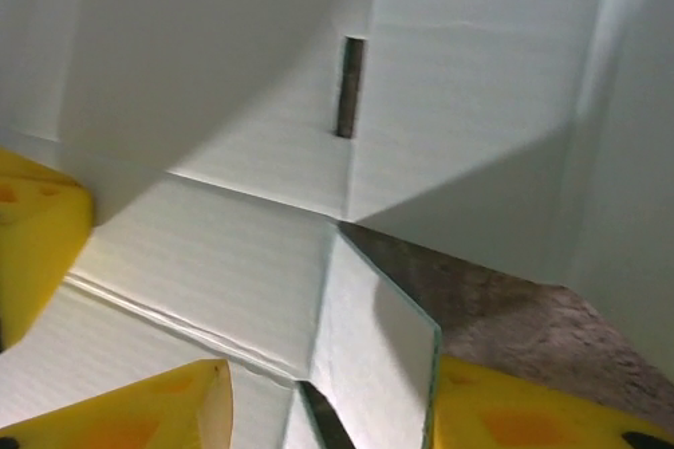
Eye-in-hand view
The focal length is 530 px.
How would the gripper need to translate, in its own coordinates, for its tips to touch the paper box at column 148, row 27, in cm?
left: 4.3, up: 5.1, forward: 6.7
